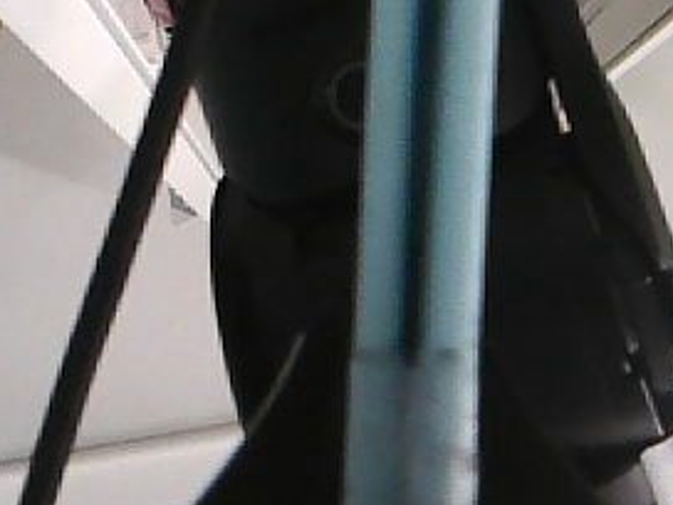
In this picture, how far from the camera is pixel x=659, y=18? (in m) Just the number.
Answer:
0.620
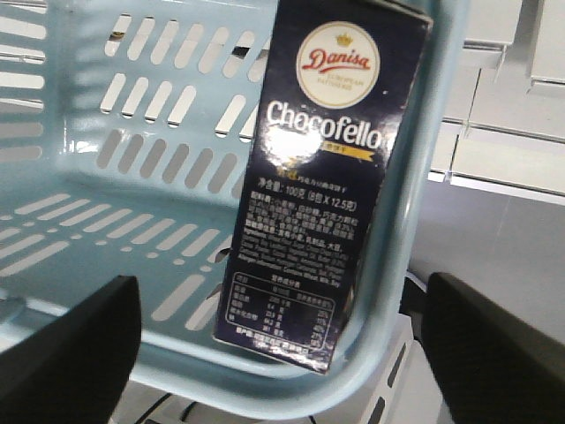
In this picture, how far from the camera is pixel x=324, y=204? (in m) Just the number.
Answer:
0.130
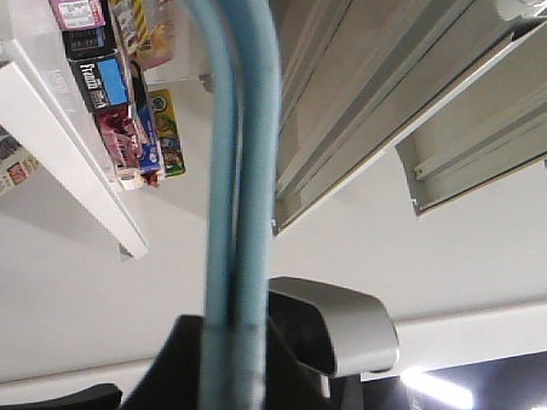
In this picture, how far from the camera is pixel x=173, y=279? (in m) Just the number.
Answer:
1.280
